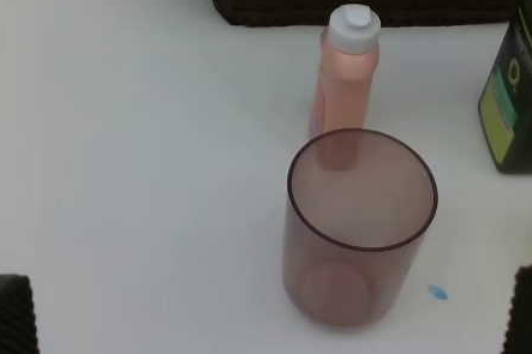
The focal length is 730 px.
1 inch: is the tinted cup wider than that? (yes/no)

Yes.

